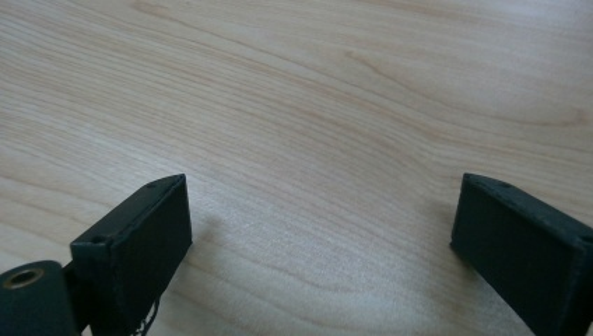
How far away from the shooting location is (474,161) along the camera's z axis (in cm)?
11.2

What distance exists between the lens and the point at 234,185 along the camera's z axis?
4.38 inches

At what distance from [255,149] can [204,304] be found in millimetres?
57

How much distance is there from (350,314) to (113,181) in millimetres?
96

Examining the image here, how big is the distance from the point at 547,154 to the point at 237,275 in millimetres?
121

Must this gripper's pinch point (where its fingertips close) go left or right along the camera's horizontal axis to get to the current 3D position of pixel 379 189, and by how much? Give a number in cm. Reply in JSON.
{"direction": "right", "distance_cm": 2.1}

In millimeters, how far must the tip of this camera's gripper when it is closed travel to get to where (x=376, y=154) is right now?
26

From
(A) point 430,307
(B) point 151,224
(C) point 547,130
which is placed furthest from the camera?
(C) point 547,130

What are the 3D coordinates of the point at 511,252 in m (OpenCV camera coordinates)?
(0.050, 0.019, 0.069)

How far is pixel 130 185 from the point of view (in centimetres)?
11.3

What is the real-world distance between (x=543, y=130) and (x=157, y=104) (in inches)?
6.17

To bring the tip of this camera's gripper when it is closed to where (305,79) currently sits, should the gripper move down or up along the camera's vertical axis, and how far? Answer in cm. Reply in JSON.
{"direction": "up", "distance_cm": 4.7}

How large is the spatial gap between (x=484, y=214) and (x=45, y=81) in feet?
0.59

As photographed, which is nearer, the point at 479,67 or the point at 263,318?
the point at 263,318

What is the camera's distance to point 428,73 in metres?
0.13

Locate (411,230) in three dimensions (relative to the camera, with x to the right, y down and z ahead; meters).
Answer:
(0.039, 0.021, 0.102)

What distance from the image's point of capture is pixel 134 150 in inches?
4.72

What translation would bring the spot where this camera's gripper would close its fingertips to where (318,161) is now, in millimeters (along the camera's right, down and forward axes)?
(0, -11, 2)

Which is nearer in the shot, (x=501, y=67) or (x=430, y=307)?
(x=430, y=307)

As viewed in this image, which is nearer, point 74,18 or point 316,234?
point 316,234

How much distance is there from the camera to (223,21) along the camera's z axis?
15.2 centimetres

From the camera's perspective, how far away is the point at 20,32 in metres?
0.15

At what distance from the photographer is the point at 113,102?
13.1cm

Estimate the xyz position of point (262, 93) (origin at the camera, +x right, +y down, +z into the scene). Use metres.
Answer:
(-0.014, -0.032, 0.130)

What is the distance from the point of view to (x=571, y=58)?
0.13m

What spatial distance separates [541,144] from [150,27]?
183mm

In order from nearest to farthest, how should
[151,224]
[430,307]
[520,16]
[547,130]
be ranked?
[151,224], [430,307], [547,130], [520,16]
